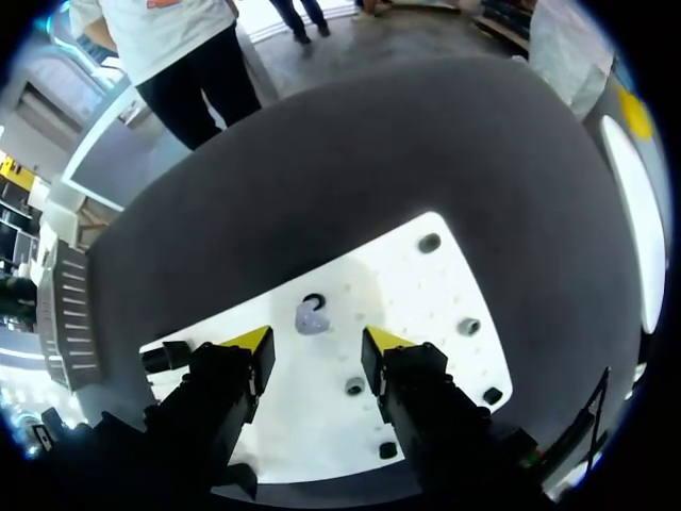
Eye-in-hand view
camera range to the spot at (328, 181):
164 millimetres
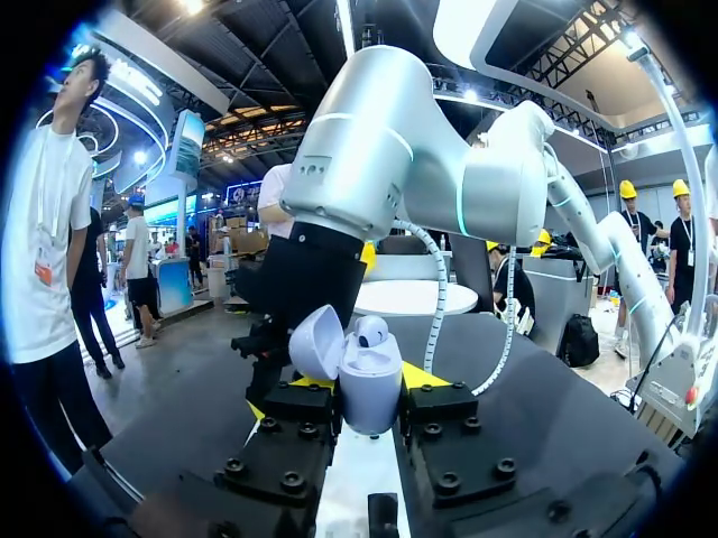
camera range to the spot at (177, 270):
2207 millimetres
